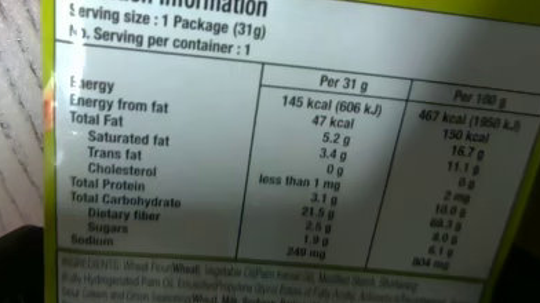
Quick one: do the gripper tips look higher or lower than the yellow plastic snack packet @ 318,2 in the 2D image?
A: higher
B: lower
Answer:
B
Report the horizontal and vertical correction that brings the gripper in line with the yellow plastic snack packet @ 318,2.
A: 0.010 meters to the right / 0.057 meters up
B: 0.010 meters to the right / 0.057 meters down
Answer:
A
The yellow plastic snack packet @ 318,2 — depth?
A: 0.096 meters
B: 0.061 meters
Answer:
B
